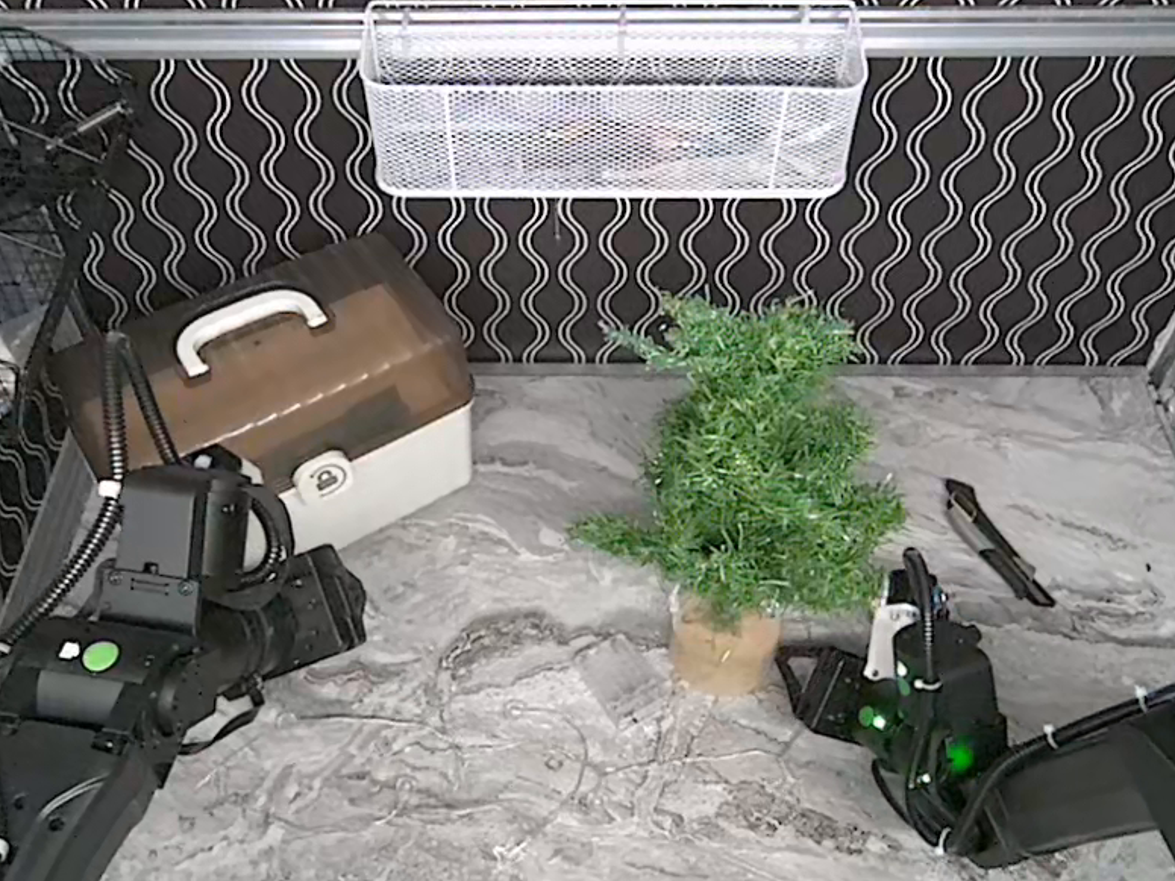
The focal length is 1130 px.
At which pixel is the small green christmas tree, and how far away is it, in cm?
(764, 501), 76.1 cm
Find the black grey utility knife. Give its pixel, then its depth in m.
(969, 520), 1.087 m
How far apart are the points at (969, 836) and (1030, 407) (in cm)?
60.8
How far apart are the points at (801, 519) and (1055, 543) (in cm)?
42.5
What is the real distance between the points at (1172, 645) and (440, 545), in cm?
67.7
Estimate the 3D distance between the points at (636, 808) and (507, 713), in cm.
13.6
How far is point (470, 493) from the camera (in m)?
1.120
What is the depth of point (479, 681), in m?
0.996
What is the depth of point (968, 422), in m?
1.185
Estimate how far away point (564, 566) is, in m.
1.071
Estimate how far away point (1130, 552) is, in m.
1.085
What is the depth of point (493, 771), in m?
0.938
